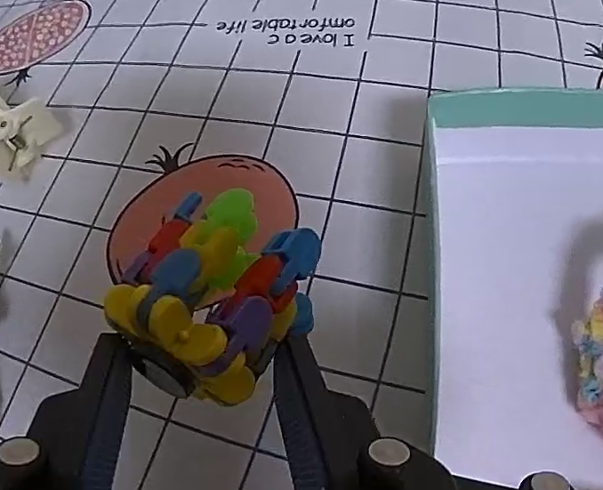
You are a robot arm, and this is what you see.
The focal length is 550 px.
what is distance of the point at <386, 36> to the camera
22.7 centimetres.
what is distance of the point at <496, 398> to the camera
14.7 centimetres.
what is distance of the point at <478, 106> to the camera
16.8 centimetres.
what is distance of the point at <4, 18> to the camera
28.7 centimetres.
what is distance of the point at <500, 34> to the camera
21.9 centimetres.
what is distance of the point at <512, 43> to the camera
21.5 centimetres.
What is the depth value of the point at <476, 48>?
21.7 centimetres.
